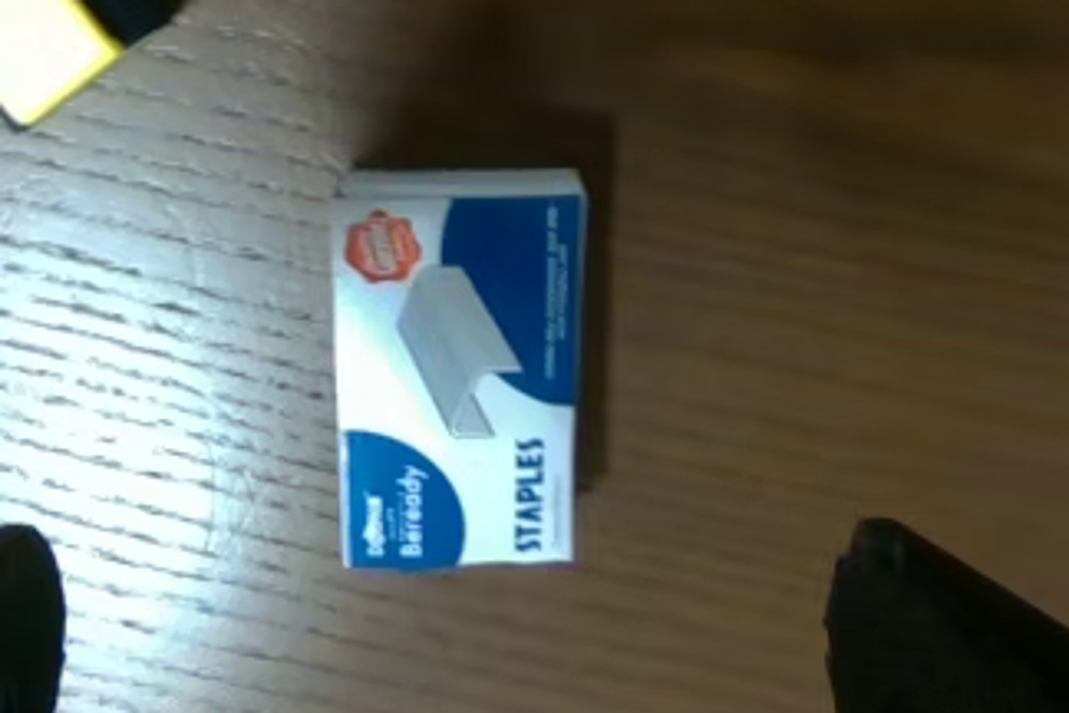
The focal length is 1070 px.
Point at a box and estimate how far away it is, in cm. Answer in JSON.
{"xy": [460, 252], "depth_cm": 12.9}
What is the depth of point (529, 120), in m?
0.139
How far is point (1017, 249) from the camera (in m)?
0.142
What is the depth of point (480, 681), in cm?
16.4
